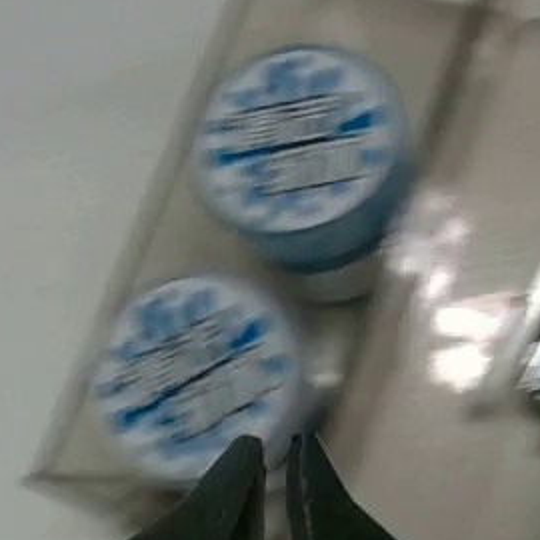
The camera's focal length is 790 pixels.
[request] gripper aperture needed for the round blue cleaning-gel jar located at (x=305, y=131)?
Options: 11.4 cm | 6.4 cm
[reply] 6.4 cm
